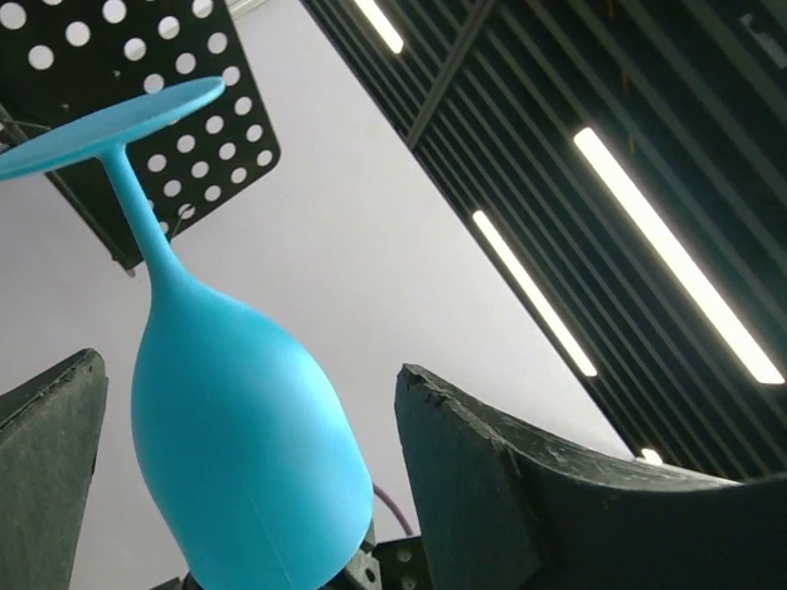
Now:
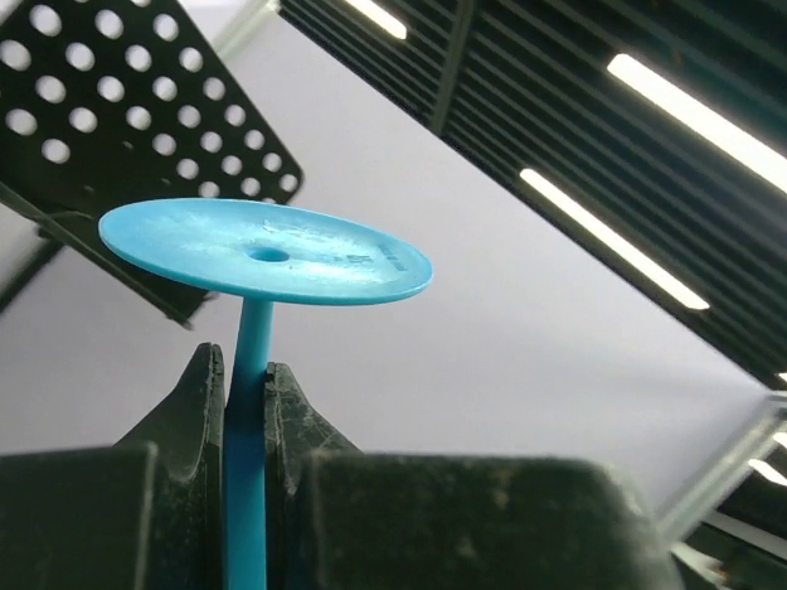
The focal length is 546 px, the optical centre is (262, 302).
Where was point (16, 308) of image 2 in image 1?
out of view
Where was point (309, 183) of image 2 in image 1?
[283, 163]
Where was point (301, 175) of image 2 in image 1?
[278, 154]
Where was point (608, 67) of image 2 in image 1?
[574, 137]
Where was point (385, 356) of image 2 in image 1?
[313, 349]
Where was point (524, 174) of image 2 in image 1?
[476, 216]
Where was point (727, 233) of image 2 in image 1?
[630, 315]
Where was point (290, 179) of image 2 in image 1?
[267, 155]
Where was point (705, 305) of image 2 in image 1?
[594, 373]
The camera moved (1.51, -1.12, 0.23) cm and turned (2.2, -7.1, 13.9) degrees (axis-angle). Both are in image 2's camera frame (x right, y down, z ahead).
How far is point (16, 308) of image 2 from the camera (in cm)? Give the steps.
Same point in image 1: out of view, so can't triangulate
Depth by eye ≈ 100.2 cm
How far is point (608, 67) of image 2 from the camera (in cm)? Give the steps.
Same point in image 1: (574, 137)
Lens distortion: small
With the camera's turn undone = (574, 137) rotated by (-2.2, 7.1, -13.9) degrees = (614, 65)
Disparity in x = 614 - 608 = 6 px, too small to triangulate
Depth by eye ≈ 220.6 cm
